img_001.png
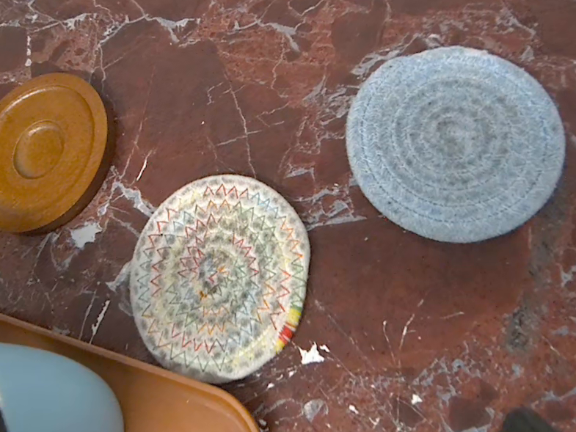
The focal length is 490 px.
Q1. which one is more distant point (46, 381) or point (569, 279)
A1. Point (569, 279)

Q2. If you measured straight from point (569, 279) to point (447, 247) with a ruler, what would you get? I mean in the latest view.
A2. 5 cm

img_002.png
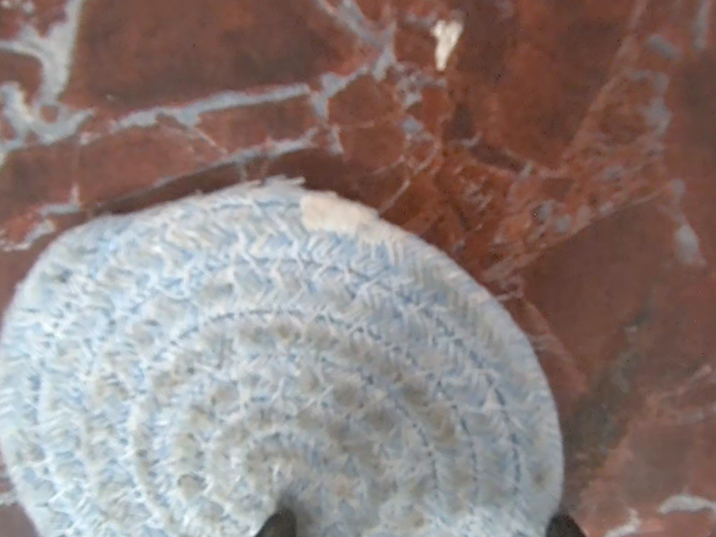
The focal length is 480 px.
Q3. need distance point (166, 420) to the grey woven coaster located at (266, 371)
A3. 2 cm

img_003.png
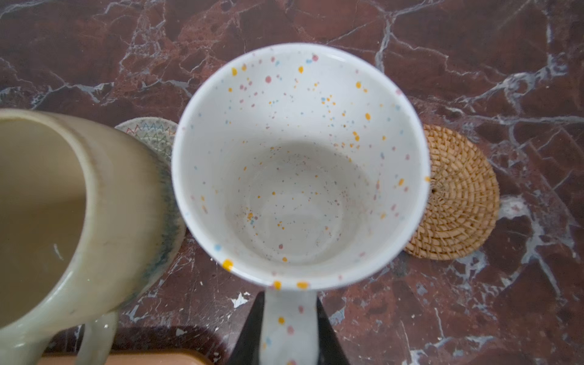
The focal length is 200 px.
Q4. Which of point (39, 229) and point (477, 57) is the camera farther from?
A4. Point (477, 57)

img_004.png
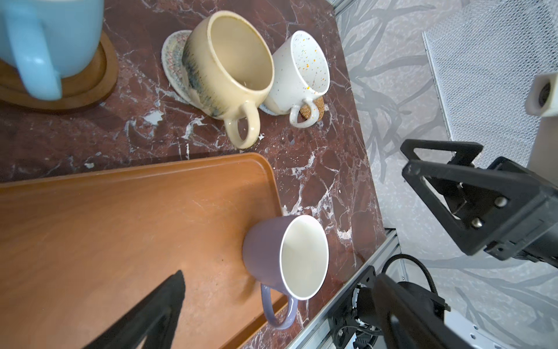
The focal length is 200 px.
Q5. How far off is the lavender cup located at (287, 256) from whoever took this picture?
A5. 30 cm

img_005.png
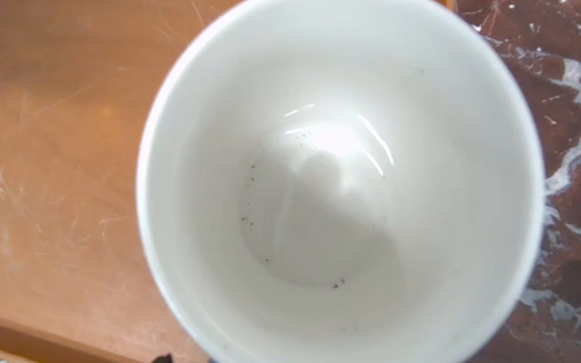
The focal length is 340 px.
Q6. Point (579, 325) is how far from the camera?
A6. 16 cm

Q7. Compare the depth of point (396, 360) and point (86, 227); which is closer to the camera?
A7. Point (396, 360)

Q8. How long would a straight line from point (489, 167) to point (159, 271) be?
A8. 8 cm

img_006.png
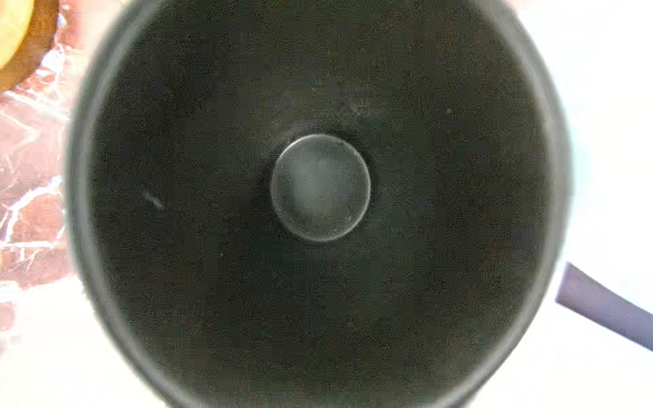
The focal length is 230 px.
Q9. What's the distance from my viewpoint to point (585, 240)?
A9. 15 cm

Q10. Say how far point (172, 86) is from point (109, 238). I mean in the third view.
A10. 16 cm

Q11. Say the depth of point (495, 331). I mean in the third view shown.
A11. 16 cm

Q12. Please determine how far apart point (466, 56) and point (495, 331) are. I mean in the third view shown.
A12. 22 cm

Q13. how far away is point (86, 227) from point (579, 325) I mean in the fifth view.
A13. 23 cm

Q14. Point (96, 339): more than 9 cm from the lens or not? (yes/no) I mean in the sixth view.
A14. Yes

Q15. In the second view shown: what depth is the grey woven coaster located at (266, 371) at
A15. 9 cm

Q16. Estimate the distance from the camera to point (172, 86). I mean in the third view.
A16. 19 cm

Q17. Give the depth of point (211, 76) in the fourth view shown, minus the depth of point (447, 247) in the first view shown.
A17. -7 cm

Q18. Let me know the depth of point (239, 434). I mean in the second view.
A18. 9 cm

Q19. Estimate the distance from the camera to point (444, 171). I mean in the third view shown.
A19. 17 cm

